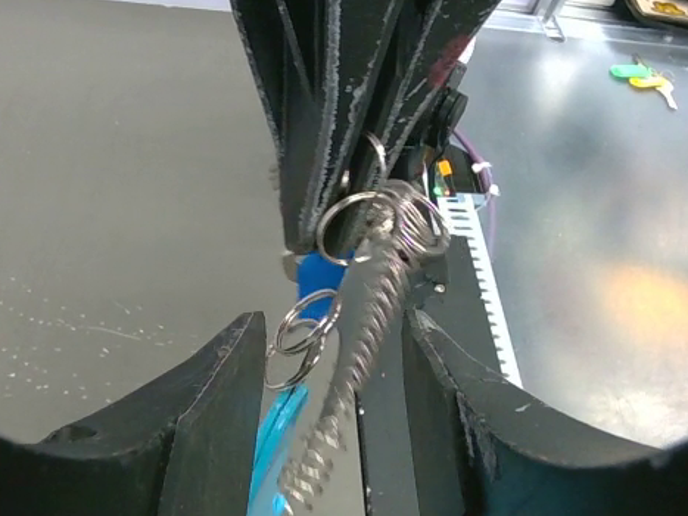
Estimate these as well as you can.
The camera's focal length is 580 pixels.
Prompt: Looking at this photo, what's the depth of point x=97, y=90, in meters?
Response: The camera is 0.546 meters from point x=97, y=90.

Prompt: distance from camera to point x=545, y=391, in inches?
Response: I'd say 17.6 inches.

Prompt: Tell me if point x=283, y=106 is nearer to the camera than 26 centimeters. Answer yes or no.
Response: Yes.

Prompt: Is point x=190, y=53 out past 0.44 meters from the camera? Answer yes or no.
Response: Yes.

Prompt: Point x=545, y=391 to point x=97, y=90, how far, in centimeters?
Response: Estimated: 48.5 centimeters.

